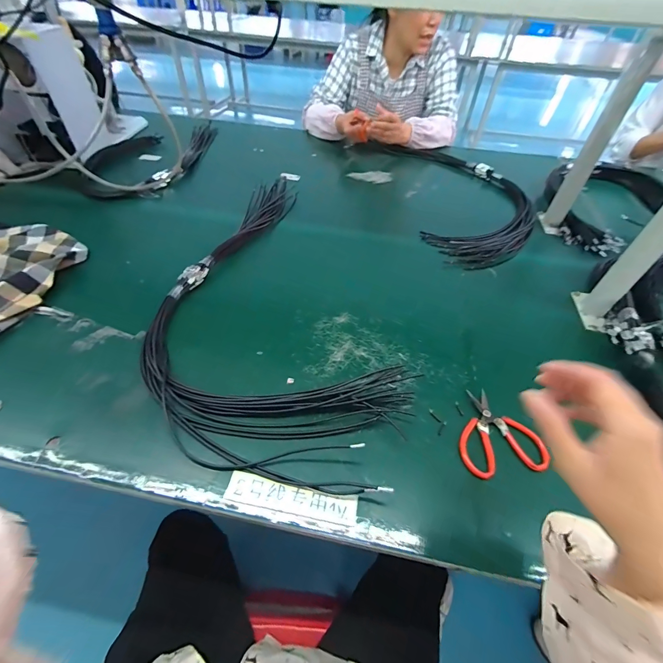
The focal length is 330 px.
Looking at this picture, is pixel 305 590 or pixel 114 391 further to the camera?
pixel 305 590

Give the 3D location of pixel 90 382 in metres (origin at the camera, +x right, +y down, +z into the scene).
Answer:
(-0.356, 0.075, 0.486)

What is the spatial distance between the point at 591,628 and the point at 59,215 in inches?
44.27

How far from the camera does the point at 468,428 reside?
1.474ft

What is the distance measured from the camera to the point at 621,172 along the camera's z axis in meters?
1.003

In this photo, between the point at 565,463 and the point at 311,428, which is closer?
the point at 565,463

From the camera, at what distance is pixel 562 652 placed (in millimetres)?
245

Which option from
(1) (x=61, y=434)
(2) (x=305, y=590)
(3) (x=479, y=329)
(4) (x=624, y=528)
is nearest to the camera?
(4) (x=624, y=528)

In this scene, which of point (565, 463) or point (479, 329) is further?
point (479, 329)

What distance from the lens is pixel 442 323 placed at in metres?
0.596

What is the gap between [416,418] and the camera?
0.460m

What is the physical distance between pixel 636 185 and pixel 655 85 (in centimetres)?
60.1

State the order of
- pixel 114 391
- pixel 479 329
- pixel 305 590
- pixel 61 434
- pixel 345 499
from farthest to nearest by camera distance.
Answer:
pixel 305 590
pixel 479 329
pixel 114 391
pixel 61 434
pixel 345 499

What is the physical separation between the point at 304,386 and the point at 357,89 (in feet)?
4.070

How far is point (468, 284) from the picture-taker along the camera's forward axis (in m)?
0.670

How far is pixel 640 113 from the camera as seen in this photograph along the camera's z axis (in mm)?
1257

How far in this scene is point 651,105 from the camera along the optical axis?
1.230 metres

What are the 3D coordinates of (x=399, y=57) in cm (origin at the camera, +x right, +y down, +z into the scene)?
(23.5, -95.1, 114.3)

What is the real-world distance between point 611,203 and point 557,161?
0.193 m

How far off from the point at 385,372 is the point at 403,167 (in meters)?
0.891

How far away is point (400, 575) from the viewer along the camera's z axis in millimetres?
600

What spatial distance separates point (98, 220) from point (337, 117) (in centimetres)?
77.4

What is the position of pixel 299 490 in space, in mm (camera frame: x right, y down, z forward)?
(-39, 190, 393)
